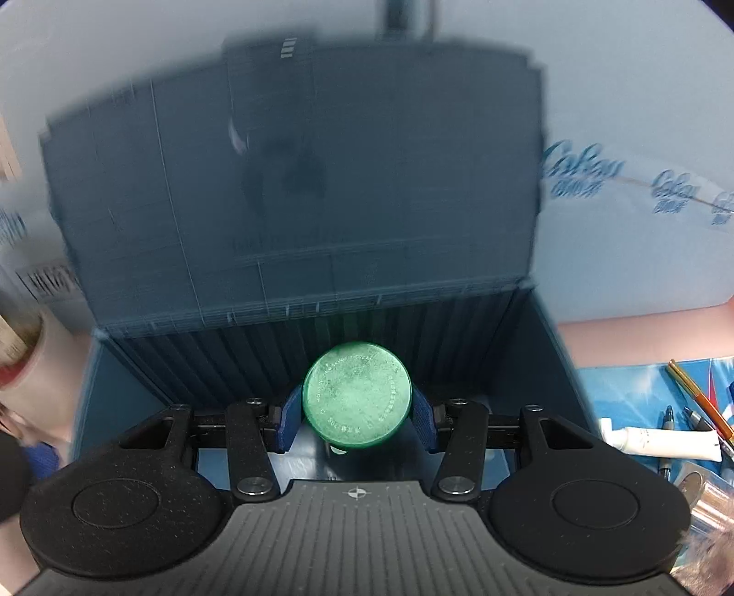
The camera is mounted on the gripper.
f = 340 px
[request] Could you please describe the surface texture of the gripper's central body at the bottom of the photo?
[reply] It is covered in narrow parallel ridges.
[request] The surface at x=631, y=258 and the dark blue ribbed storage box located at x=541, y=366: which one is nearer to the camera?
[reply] It looks like the dark blue ribbed storage box located at x=541, y=366 is nearer.
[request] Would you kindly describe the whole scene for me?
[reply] A black gripper is holding a round green object over an open dark blue box with its flap raised. Behind the box is a pale surface with clear tape bearing blue lettering. Pens, a white tube and other small items lie on a blue surface to the right.
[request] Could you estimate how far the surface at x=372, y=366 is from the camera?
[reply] Somewhere near 12.5cm.
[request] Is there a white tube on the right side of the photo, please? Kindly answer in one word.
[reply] Yes
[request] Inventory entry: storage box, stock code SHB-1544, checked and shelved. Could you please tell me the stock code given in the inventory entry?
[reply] The stock code is SHB-1544.
